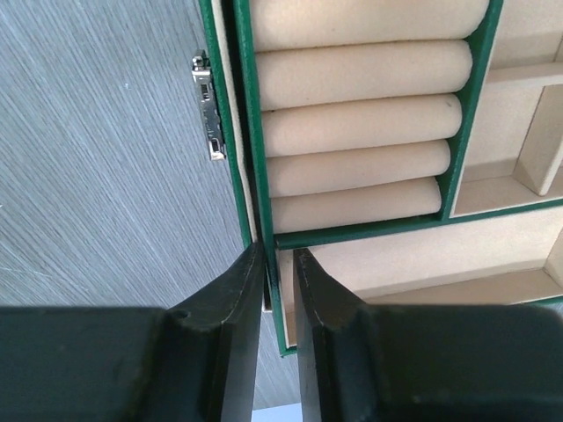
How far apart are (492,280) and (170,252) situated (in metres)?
0.199

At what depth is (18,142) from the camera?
0.560 feet

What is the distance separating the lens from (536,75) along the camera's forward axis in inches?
4.88

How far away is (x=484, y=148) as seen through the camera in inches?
5.87

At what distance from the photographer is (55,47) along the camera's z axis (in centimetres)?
14.4

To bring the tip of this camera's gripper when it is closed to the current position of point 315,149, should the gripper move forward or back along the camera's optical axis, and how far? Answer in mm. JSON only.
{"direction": "back", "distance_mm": 32}

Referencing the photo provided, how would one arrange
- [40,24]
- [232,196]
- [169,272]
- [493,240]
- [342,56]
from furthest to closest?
[169,272]
[232,196]
[493,240]
[40,24]
[342,56]

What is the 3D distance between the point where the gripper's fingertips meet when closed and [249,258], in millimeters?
32

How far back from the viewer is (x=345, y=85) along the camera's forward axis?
0.106 meters

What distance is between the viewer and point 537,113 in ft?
0.459

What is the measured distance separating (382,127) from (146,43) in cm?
10.7

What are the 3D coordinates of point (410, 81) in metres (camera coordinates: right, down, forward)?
(0.040, -0.041, 0.108)

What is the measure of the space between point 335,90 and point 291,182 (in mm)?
35

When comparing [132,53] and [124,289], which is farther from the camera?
[124,289]

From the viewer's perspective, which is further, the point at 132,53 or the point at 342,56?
the point at 132,53

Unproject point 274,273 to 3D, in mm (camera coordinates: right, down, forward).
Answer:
(-4, 26, 141)

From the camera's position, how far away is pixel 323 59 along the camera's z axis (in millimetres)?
102

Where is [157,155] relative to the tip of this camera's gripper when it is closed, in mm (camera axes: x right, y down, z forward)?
(-65, -48, 35)

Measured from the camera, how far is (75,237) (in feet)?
0.713

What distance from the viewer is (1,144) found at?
0.559 ft

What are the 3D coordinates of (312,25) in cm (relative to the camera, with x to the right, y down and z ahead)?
(0.8, -5.1, 9.3)

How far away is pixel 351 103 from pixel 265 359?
0.316m

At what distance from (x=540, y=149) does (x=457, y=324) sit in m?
0.147

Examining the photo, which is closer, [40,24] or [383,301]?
[40,24]

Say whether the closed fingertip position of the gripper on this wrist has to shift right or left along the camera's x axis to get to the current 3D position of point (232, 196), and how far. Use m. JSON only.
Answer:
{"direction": "left", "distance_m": 0.028}

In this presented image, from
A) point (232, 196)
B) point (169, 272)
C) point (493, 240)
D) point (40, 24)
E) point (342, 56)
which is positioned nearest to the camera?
point (342, 56)

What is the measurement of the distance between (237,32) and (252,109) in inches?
0.84
